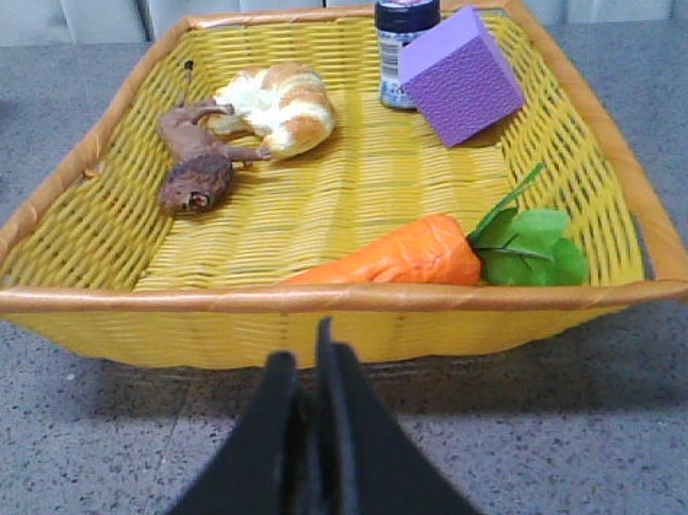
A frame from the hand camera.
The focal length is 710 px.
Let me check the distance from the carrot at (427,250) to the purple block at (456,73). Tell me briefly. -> My estimate is 17.6 cm.
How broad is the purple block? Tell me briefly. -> Somewhere near 6.3 cm.
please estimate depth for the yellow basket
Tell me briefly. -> It's about 43.8 cm away.
